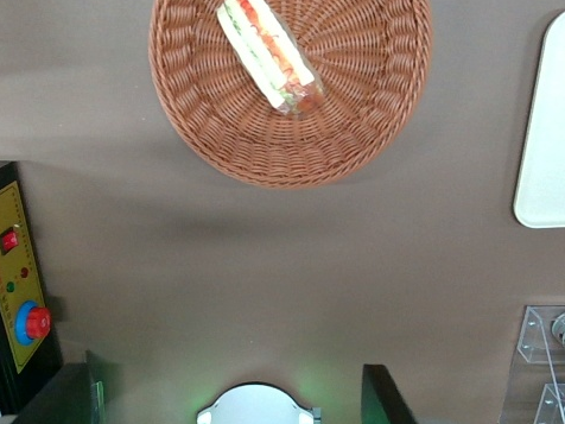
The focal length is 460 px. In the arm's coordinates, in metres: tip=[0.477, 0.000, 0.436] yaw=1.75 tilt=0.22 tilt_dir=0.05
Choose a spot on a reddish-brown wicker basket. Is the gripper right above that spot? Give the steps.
Reddish-brown wicker basket: at (202, 111)
Spot straight below the gripper: (261, 136)
Error right in the image ~ -0.068 m
Error up in the image ~ 0.033 m
Image right, in the arm's axes = (cos(yaw), sin(yaw)) = (cos(1.75), sin(1.75)) = (-0.178, 0.984)
Image up, in the arm's axes = (-sin(yaw), cos(yaw)) = (-0.984, -0.178)
Move = error right * image right + error up * image up = -0.068 * (-0.178, 0.984) + 0.033 * (-0.984, -0.178) = (-0.020, -0.073) m
Target = tip + move = (0.477, 0.000) + (-0.020, -0.073) = (0.457, -0.073) m
Length of the move = sqrt((-0.020)**2 + (-0.073)**2) = 0.076 m
Lined up (within 0.02 m)? 0.076 >= 0.02, so no
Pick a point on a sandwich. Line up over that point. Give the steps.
Sandwich: at (267, 45)
Spot straight below the gripper: (261, 136)
Error right in the image ~ 0.010 m
Error up in the image ~ 0.104 m
Image right, in the arm's axes = (cos(yaw), sin(yaw)) = (cos(1.75), sin(1.75)) = (-0.178, 0.984)
Image up, in the arm's axes = (-sin(yaw), cos(yaw)) = (-0.984, -0.178)
Move = error right * image right + error up * image up = 0.010 * (-0.178, 0.984) + 0.104 * (-0.984, -0.178) = (-0.104, -0.009) m
Target = tip + move = (0.477, 0.000) + (-0.104, -0.009) = (0.373, -0.009) m
Length of the move = sqrt((-0.104)**2 + (-0.009)**2) = 0.104 m
Lined up before moving (within 0.02 m)? 0.104 >= 0.02, so no
